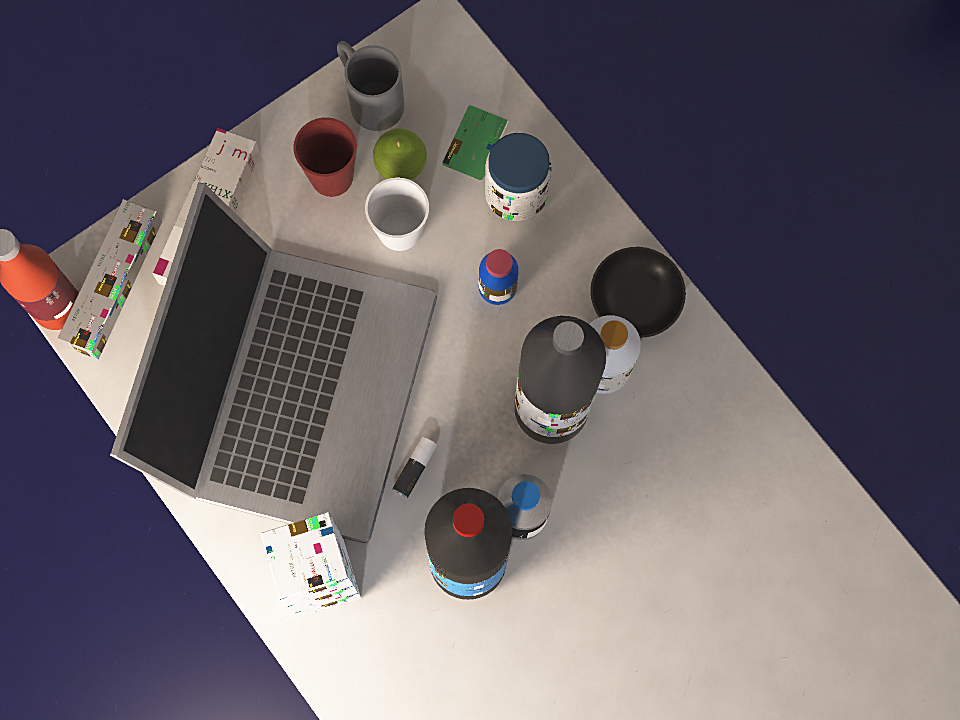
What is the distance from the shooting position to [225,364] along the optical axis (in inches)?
70.67

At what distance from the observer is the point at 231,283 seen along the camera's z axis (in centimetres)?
177.7

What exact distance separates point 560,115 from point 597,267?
1.126 meters

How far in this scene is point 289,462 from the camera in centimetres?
179.2

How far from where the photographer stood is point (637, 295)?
185.6 cm

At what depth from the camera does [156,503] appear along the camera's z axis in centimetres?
271.5

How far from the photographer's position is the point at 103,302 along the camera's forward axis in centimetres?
181.3

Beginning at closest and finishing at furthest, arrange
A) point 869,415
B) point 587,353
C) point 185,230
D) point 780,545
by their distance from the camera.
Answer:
point 587,353, point 185,230, point 780,545, point 869,415

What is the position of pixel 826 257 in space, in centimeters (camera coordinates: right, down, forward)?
(63.4, -18.8, 284.1)

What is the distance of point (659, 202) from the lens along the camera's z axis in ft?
9.402

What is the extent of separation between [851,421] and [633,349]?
1.152 meters

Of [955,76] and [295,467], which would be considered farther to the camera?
[955,76]

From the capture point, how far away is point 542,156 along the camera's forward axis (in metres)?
1.793

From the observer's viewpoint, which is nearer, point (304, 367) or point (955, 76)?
point (304, 367)

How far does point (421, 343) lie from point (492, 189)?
199 mm

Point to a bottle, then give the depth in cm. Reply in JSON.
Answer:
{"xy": [498, 277], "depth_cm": 177.8}

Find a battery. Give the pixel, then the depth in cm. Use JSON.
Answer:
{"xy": [414, 467], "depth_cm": 178.3}

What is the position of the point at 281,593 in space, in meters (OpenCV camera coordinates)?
(-0.200, 0.235, 1.563)

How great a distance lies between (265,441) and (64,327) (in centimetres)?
26.9
